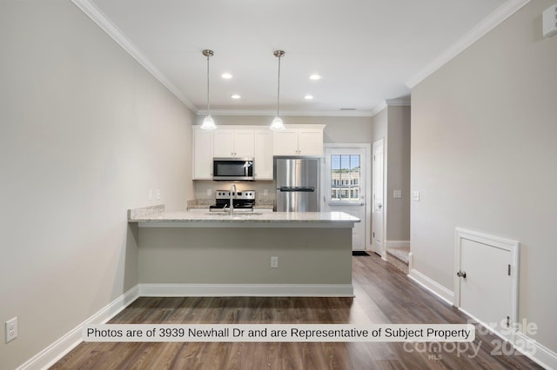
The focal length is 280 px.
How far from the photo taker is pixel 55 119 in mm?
1943

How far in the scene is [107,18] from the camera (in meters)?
2.44

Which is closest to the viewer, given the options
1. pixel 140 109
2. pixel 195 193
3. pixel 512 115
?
pixel 512 115

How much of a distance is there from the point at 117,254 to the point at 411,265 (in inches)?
142

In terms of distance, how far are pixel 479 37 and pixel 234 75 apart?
2.67 meters

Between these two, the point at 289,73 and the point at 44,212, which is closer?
the point at 44,212

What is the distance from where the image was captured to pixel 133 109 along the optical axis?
2967 millimetres

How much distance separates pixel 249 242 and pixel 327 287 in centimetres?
103

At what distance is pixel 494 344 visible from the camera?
222 centimetres

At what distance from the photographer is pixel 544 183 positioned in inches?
76.4

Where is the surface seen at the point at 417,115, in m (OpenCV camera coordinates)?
(1.83, -0.91, 3.65)

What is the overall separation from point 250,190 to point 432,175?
3200 mm

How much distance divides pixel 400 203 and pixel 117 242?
4.25 metres

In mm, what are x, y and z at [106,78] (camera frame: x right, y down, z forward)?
(-1564, -970, 2518)

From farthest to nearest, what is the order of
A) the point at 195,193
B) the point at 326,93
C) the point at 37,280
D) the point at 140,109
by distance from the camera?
the point at 195,193 > the point at 326,93 > the point at 140,109 > the point at 37,280

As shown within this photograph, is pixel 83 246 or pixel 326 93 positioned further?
pixel 326 93

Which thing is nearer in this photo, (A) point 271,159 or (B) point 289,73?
(B) point 289,73

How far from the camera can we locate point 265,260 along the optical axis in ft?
10.4

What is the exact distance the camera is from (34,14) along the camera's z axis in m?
1.78

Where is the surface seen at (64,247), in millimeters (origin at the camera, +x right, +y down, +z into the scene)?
(-1575, 459, 2039)

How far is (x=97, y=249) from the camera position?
241cm

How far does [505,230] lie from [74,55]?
12.1ft

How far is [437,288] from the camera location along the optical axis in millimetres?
3186
